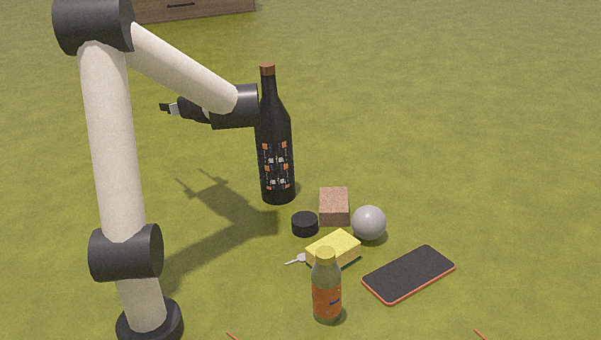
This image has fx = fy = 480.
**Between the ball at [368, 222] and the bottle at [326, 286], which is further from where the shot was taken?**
the ball

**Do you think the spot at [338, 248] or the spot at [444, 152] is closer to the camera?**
the spot at [338, 248]

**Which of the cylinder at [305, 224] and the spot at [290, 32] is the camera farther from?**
the spot at [290, 32]

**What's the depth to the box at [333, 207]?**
37.9 inches

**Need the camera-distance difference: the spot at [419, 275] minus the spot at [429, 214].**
-6.2 inches

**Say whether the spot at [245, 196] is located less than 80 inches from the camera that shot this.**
yep

